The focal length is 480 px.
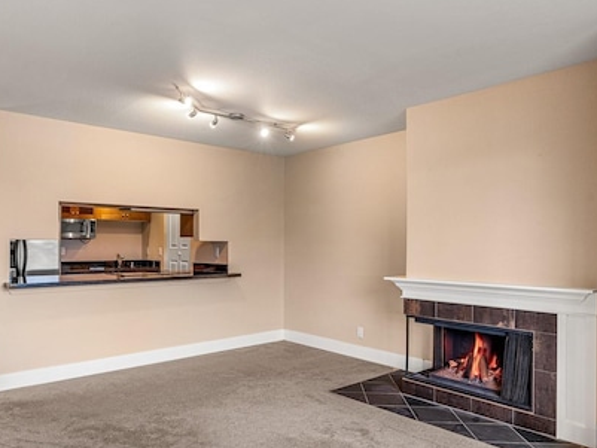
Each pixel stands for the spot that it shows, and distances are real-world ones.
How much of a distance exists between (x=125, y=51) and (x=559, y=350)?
3493 millimetres

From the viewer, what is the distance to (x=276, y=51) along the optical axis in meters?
3.11

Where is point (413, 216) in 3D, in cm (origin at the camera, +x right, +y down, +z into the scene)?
(102, -6, 440)

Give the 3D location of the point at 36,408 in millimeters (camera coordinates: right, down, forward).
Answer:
(-2089, 1469, 3619)

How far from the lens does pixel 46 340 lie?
4393 millimetres

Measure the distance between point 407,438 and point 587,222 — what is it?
190 centimetres

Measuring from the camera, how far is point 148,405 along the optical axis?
12.3 ft

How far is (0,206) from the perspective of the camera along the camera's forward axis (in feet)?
13.9

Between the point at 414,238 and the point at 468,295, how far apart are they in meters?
0.74

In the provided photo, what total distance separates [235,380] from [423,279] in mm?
2000

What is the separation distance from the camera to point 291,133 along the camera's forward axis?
5.20 meters

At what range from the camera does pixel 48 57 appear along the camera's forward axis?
3.12m

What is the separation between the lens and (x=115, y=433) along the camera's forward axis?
3151mm

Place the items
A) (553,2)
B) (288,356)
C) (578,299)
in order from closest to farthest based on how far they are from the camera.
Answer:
(553,2)
(578,299)
(288,356)

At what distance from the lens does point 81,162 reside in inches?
187

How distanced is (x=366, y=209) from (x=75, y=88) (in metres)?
3.23

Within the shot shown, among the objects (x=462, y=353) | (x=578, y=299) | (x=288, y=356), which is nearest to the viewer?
(x=578, y=299)

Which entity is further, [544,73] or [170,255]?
[170,255]

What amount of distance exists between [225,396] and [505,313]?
2352 millimetres

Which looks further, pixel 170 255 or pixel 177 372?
pixel 170 255

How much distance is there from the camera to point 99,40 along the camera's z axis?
290cm

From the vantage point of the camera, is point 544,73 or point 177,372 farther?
point 177,372

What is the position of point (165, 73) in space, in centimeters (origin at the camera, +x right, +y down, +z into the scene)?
(-94, -105, 344)
